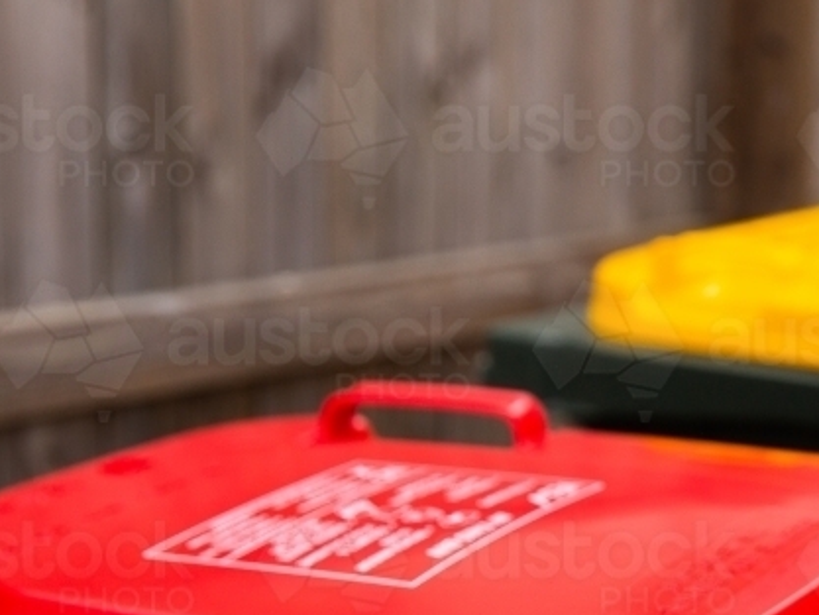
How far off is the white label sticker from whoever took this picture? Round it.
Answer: 5 feet.
